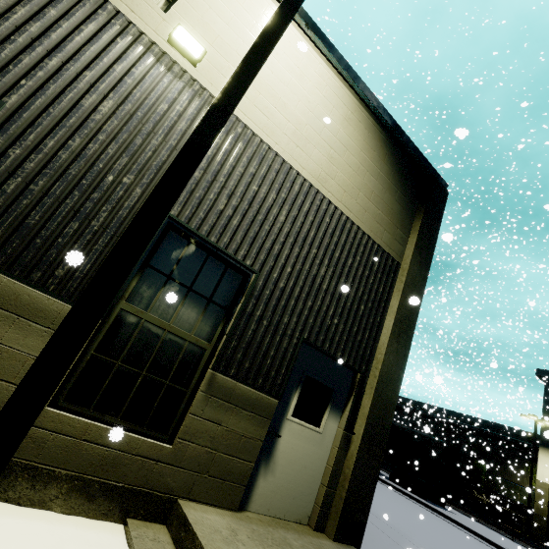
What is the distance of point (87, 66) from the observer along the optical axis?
371 cm

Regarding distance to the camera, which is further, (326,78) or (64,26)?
(326,78)

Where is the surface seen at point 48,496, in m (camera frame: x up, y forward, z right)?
(-2.25, 3.25, -2.30)

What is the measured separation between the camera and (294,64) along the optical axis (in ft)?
18.1

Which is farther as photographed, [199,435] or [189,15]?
[189,15]

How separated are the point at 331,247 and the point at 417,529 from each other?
1189 centimetres

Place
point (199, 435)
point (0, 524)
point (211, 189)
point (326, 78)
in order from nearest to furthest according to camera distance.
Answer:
point (0, 524), point (199, 435), point (211, 189), point (326, 78)

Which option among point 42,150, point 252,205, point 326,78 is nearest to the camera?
point 42,150

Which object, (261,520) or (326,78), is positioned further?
(326,78)

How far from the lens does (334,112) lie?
600cm

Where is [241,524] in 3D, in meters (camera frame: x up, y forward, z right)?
(-3.14, 4.04, -0.42)

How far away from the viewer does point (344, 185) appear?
19.6 feet

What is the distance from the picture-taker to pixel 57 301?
11.1ft

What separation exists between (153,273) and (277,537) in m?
3.77

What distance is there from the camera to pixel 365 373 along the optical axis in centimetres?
590

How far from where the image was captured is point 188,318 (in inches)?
170

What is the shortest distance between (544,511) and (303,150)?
136 feet

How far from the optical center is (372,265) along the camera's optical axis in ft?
20.5

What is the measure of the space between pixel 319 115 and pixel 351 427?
5.67 metres

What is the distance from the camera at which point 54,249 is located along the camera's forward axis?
341 centimetres

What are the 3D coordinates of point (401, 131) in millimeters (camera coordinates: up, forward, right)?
(3196, 6908, 2822)

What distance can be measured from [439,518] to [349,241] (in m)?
19.2

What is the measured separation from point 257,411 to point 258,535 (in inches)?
54.5
